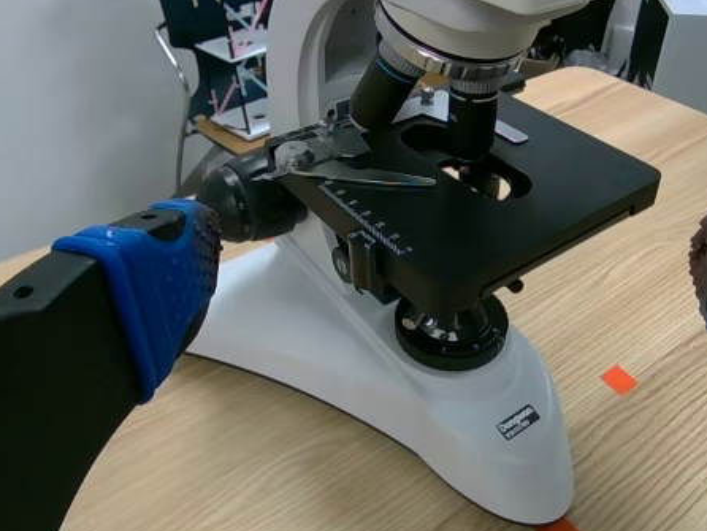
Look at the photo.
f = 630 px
<question>What's the z-distance of the stage clip near (357,173) from the camera?</question>
<answer>0.284 m.</answer>
<question>Does point (397,485) or the black stage near (560,184) sit farther from the camera?</question>
<answer>Point (397,485).</answer>
<question>Can you tell how far point (653,352) is from the camera?</question>
<answer>0.438 m.</answer>
<question>In this picture, how far from the camera is point (287,129)?</question>
<answer>0.361 m.</answer>
<question>What is the depth value of point (32,57)?</question>
<answer>1.304 m.</answer>
<question>What's the camera's distance to point (303,211)?</question>
<answer>0.382 m.</answer>
<question>Looking at this photo, what's the depth of point (677,176)?</question>
<answer>0.616 m.</answer>
<question>distance from camera to point (241,446)?</question>
<answer>0.398 m.</answer>
